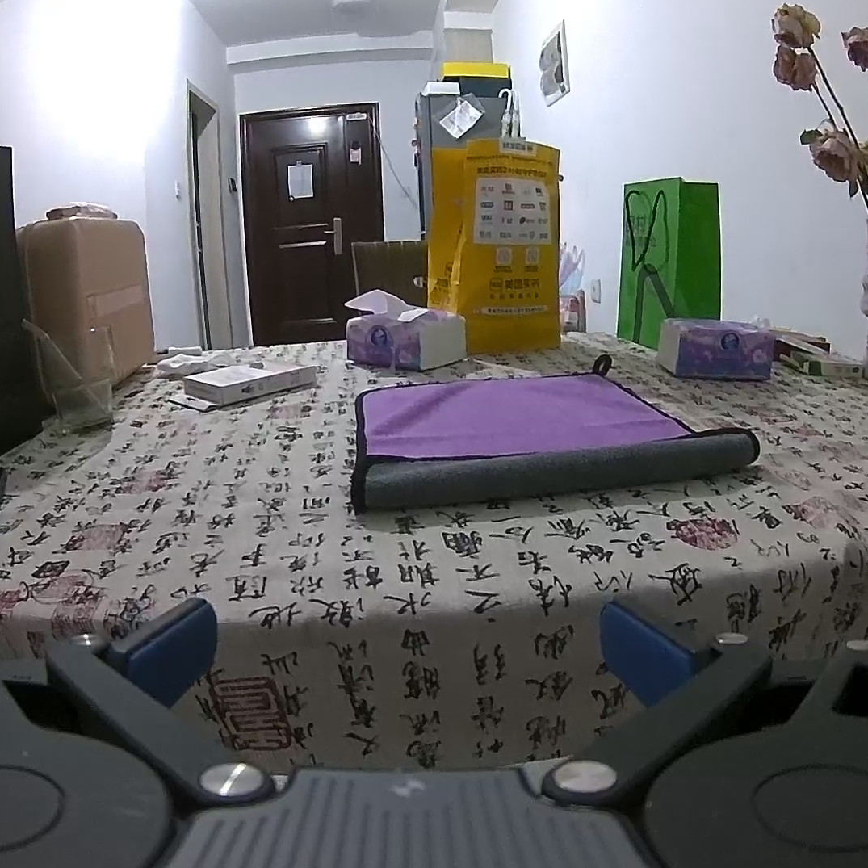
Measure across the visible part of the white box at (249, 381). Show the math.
True span ≈ 16.0 cm
Opposite edges: (186, 393), (317, 369)
Apparent span = √((317 − 186)² + (393 − 369)²) = 133 px
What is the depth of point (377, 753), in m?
0.296
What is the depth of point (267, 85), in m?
4.337
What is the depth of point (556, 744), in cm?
30.0
